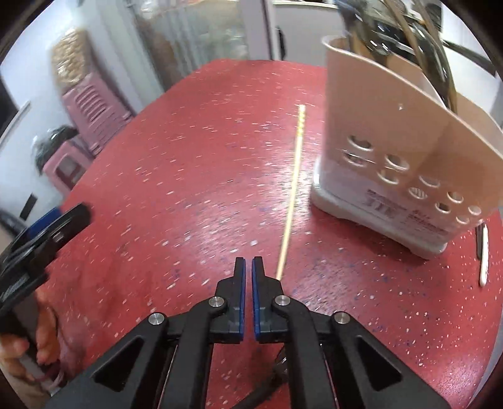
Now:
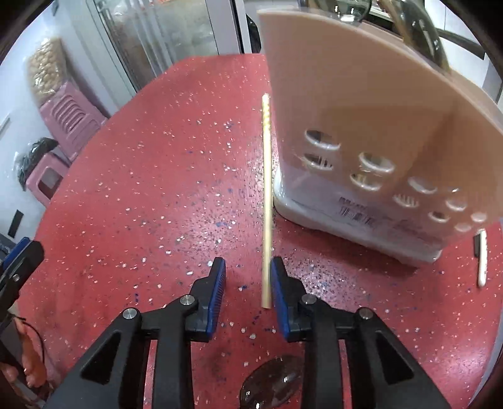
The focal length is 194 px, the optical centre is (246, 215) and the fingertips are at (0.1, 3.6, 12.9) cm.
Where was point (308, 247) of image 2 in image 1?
[336, 234]
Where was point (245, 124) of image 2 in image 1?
[280, 126]
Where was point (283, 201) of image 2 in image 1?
[319, 193]
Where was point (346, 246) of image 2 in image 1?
[368, 235]
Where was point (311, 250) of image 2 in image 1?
[338, 238]
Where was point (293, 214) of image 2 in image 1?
[326, 204]
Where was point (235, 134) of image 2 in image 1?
[272, 135]
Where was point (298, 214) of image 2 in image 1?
[330, 204]
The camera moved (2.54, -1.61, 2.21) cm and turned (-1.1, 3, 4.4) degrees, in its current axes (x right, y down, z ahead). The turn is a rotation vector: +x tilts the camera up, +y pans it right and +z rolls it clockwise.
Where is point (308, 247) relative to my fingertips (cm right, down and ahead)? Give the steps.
In image 1: (336, 234)
Lens distortion: small
Without the rotation = (336, 234) rotated by (1.1, -3, -4.4) degrees = (325, 223)
Disparity in y = 223 - 247 = -24 px
Pixels from centre = 223 - 215 = 8 px
Depth = (focal length * move down - pixels from centre * move ahead) / disparity = (194 * (-1.61) - 8 * 2.21) / (-24) = (-312.34 - 17.68) / (-24) = -330.02 / (-24) = 13.8 cm
Right of the camera ≈ 4.7 cm
Down from the camera ≈ 2.4 cm
Offset = (right, down, depth) - fingertips = (4.7, 2.4, 13.8) - (0.1, 3.6, 12.9) = (4.6, -1.2, 0.9) cm
Would the fingertips close on that exact spot? maybe
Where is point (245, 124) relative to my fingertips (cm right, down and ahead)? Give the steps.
In image 1: (280, 126)
Lens distortion: too large to triangulate
Estimated depth ≈ 21.1 cm
Right of the camera ≈ -0.1 cm
Down from the camera ≈ -10.8 cm
Offset = (right, down, depth) - fingertips = (-0.1, -10.8, 21.1) - (0.1, 3.6, 12.9) = (-0.2, -14.4, 8.2) cm
Would the fingertips close on that exact spot? no
